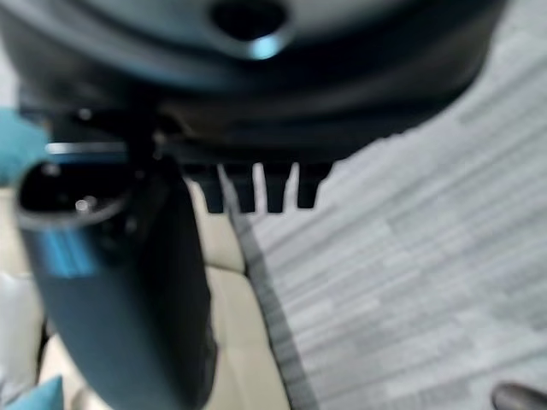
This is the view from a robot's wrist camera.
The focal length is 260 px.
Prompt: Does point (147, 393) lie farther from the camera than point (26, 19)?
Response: Yes

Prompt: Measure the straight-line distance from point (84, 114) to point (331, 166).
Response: About 3.4 inches

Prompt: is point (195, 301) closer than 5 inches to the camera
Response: Yes

